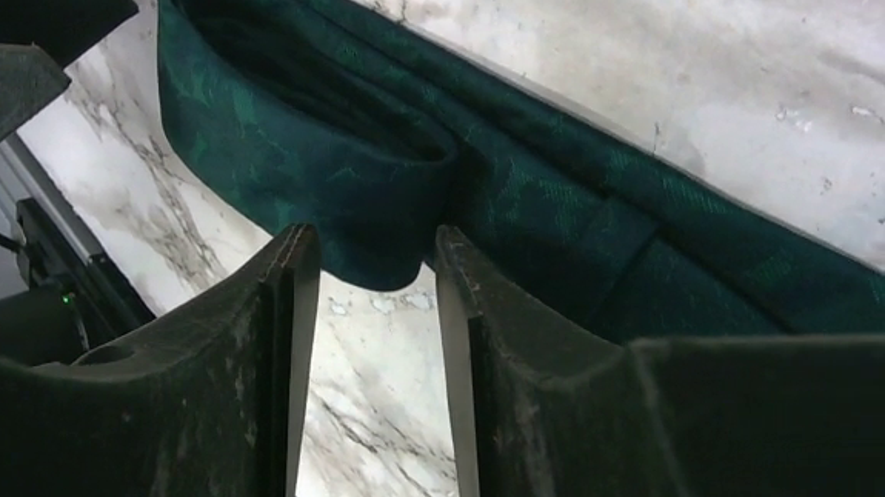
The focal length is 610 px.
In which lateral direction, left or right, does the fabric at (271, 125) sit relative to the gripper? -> Relative to the gripper, the fabric at (271, 125) is on the left.
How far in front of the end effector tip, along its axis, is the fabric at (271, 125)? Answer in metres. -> The axial distance from the jaws to the fabric at (271, 125) is 0.025 metres.
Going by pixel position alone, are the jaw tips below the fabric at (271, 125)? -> Yes.
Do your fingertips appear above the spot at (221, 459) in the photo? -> Yes.
